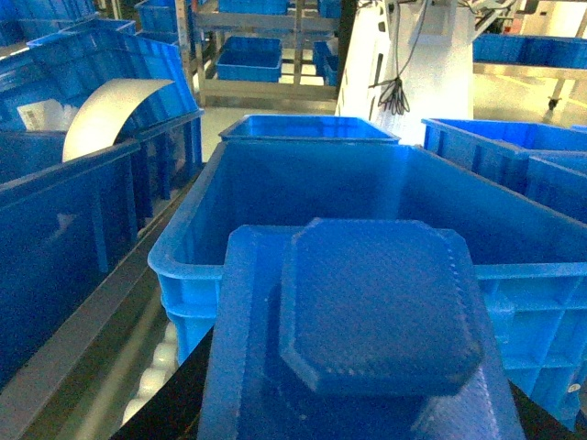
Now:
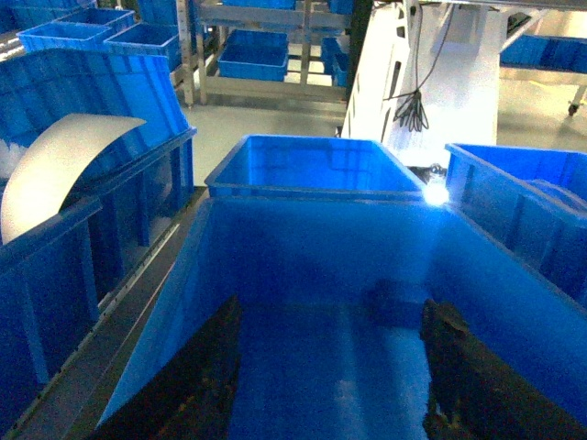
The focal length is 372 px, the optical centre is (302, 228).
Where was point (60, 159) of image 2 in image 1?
[113, 103]
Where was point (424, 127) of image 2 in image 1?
[405, 111]
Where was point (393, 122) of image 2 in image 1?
[377, 107]
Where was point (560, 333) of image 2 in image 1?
[483, 202]
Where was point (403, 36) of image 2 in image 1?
[383, 30]
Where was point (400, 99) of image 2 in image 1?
[383, 86]
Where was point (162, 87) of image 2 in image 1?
[176, 72]
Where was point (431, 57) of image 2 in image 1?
[409, 47]
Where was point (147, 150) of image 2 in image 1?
[168, 118]
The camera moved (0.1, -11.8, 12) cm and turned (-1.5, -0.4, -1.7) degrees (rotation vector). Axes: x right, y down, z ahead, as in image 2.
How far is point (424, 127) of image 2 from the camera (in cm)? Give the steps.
In image 1: (405, 111)
Lens distortion: small
With the camera's turn undone = (405, 111) rotated by (1.5, 0.4, 1.7) degrees = (412, 103)
Disparity in y = 103 − 127 = -24 px
Pixels from centre = 103 − 228 = -125 px
Depth = (focal length × move down − pixels from centre × move ahead) ÷ disparity = (372 × (-11.8) − (-125) × 12) ÷ (-24) = (-4389.6 − (-1500)) ÷ (-24) = -2889.6 ÷ (-24) = 120.4 cm
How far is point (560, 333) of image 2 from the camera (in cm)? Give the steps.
In image 1: (483, 202)
Lens distortion: small
With the camera's turn undone = (483, 202) rotated by (1.5, 0.4, 1.7) degrees = (487, 198)
Disparity in y = 198 − 333 = -135 px
Pixels from centre = 198 − 228 = -30 px
Depth = (focal length × move down − pixels from centre × move ahead) ÷ disparity = (372 × (-11.8) − (-30) × 12) ÷ (-135) = (-4389.6 − (-360)) ÷ (-135) = -4029.6 ÷ (-135) = 29.8 cm
